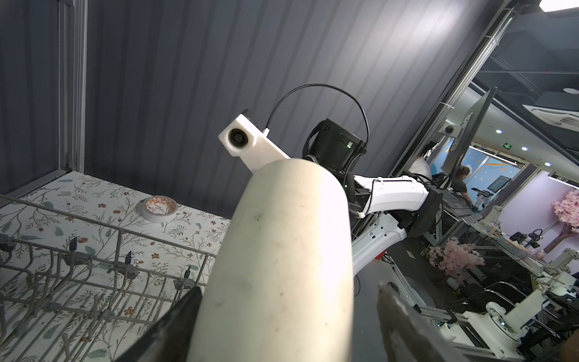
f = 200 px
<question>How far off is the surface at (188, 176) from whoever took this picture?</question>
<answer>0.692 m</answer>
<question>How far off is the surface at (400, 238) from whoever took this picture?</question>
<answer>0.472 m</answer>
<question>How far off is the surface at (226, 170) from whoever took this picture?</question>
<answer>0.697 m</answer>
<question>How far off is the surface at (416, 108) from whoever took this picture?</question>
<answer>0.672 m</answer>
<question>How far off is the surface at (194, 112) from whoever took this picture?</question>
<answer>0.605 m</answer>
<question>How far off is the surface at (386, 78) from whoever took this picture?</question>
<answer>0.622 m</answer>
<question>How far do you reckon the surface at (386, 78) is from the surface at (416, 108)?</question>
<answer>0.150 m</answer>
<question>Find the real distance, not the image one, between the surface at (194, 112) and the surface at (226, 170).</question>
<answer>0.194 m</answer>
